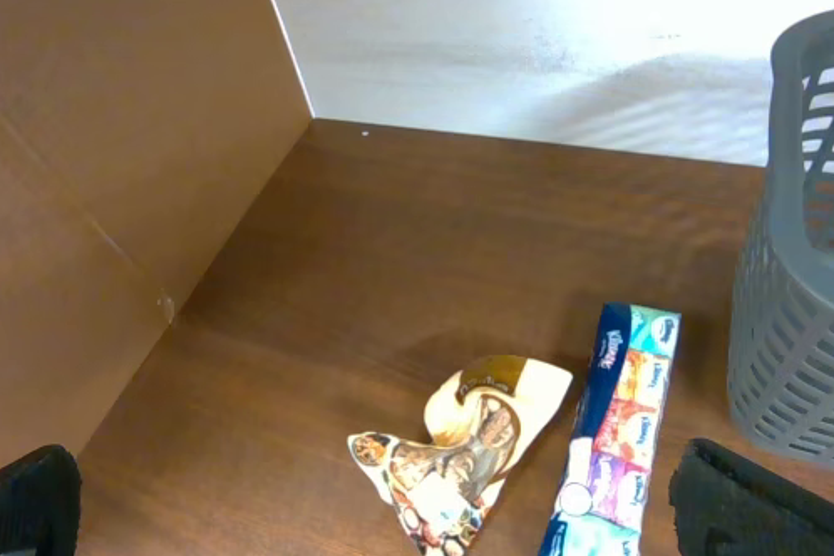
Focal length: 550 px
* **Euclidean distance to the beige snack packet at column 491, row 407 from fingertips:** 44.3 centimeters
